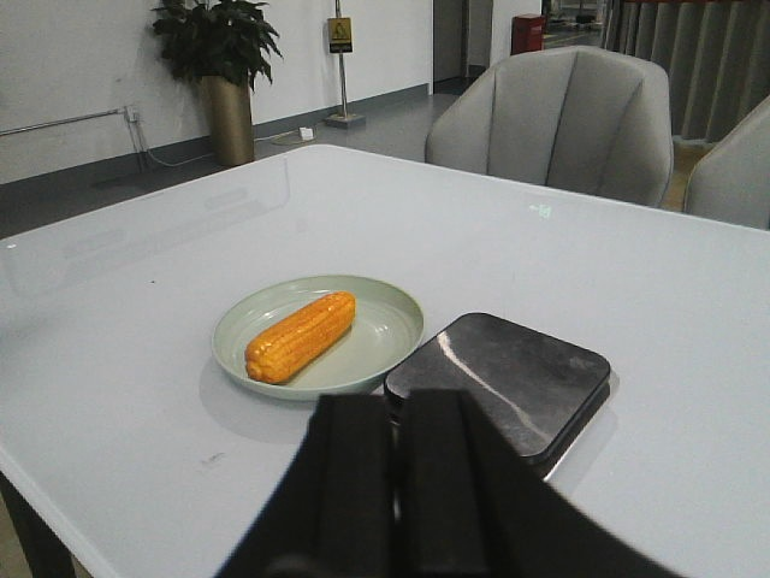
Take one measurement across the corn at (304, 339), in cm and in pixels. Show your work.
Real size ≈ 4.5 cm
Edges: (286, 316), (317, 357)
Size in the image = √((317 − 286)² + (357 − 316)²) = 51 px
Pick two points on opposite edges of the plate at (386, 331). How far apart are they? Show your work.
Real size ≈ 19.2 cm
Edges: (214, 354), (422, 319)
Size in the image = √((422 − 214)² + (354 − 319)²) = 211 px
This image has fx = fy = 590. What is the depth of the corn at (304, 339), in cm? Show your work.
Distance from the camera = focal length × real size ÷ size in the image = 590 × 4.5 ÷ 51 = 52.1 cm
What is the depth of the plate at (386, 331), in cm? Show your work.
Distance from the camera = focal length × real size ÷ size in the image = 590 × 19.2 ÷ 211 = 53.7 cm
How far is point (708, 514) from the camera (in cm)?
38.5
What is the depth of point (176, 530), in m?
0.389
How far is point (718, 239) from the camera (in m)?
0.755
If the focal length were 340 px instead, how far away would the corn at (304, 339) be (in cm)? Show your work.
Distance from the camera = focal length × real size ÷ size in the image = 340 × 4.5 ÷ 51 = 30.0 cm
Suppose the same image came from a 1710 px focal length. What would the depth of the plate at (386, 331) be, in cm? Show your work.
Distance from the camera = focal length × real size ÷ size in the image = 1710 × 19.2 ÷ 211 = 155.6 cm
